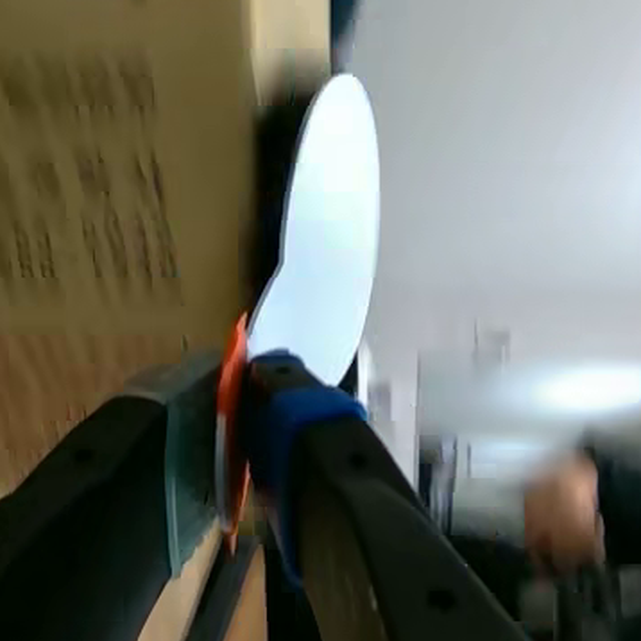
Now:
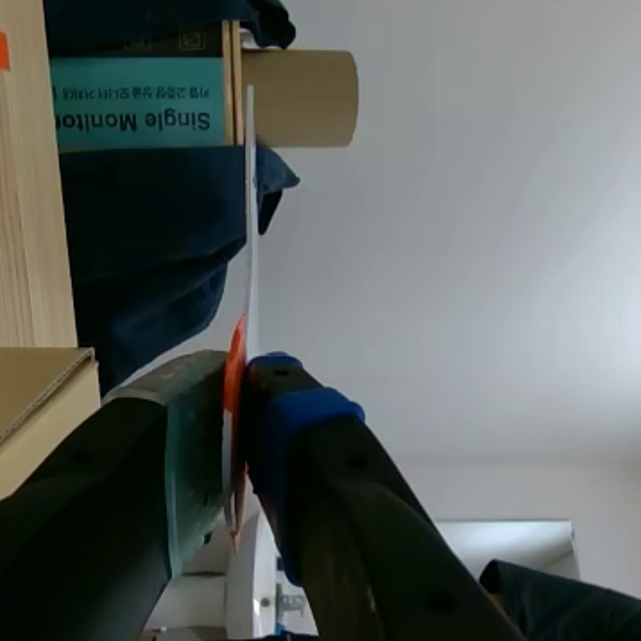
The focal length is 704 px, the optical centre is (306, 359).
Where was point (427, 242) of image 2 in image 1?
[553, 35]
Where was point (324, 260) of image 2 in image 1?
[436, 59]
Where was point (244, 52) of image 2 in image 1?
out of view
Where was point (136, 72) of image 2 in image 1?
out of view
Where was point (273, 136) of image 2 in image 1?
out of view
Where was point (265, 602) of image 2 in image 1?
hidden
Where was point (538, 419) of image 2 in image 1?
out of view
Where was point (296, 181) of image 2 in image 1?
out of view
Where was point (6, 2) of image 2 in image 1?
out of view
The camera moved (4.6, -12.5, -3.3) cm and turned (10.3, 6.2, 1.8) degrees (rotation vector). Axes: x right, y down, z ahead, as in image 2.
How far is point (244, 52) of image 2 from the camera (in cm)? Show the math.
Match in image 1: out of view, so can't triangulate
Depth ≈ 56.3 cm
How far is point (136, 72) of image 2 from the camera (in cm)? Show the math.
Match in image 1: out of view, so can't triangulate
Depth ≈ 52.1 cm
